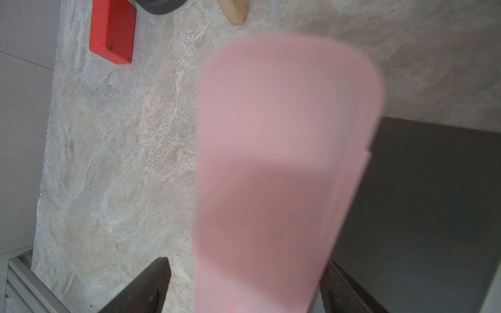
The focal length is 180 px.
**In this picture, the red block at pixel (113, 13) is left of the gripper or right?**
left

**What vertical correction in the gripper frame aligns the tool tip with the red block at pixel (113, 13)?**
up: 13.8 cm

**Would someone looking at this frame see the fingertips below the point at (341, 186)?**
yes

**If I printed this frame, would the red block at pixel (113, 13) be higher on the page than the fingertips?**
yes

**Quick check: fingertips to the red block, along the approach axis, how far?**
16.8 cm

